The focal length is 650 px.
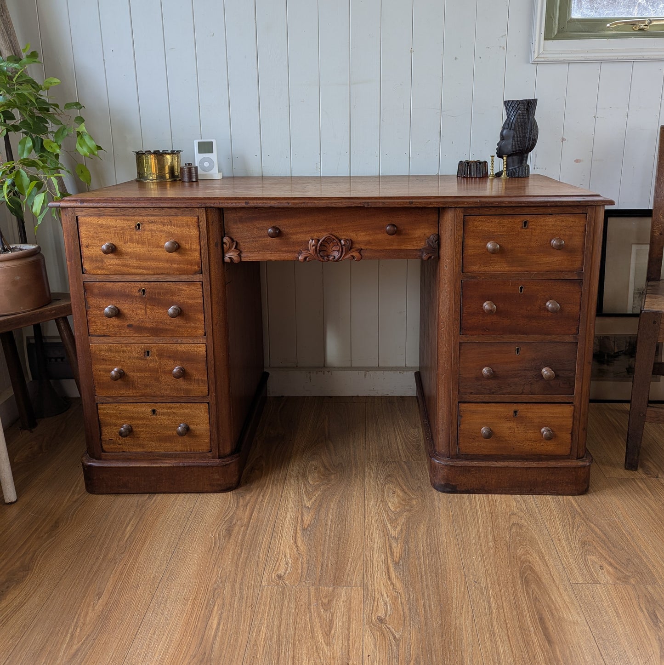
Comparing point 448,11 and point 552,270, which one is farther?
point 448,11

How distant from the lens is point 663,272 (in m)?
2.43

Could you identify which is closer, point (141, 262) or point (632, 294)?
point (141, 262)

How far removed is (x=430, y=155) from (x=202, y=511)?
1.46 meters

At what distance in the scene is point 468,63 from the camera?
229cm

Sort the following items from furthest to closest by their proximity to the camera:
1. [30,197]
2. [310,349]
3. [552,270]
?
[310,349]
[30,197]
[552,270]

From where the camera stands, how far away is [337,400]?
104 inches

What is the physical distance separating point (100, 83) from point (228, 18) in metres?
0.52

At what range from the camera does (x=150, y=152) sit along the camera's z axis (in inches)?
87.1

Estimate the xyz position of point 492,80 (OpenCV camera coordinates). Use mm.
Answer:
(566, -890, 2309)

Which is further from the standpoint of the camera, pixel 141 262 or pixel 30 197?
pixel 30 197

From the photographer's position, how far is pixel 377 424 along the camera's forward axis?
242 centimetres

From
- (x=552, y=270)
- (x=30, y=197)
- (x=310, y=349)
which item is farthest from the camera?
(x=310, y=349)

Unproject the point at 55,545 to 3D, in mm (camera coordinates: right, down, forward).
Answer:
(-728, 562, 1725)

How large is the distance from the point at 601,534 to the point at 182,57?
205 cm

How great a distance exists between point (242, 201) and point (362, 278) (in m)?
0.87

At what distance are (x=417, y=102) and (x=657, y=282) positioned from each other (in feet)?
3.38

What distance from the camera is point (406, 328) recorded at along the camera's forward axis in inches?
102

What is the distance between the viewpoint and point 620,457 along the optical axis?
2.16m

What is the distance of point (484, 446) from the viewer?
1.94 meters

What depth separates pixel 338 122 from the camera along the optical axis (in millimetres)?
2367

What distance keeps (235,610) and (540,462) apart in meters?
0.97

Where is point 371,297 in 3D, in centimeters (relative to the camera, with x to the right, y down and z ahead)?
(16, -14, 257)
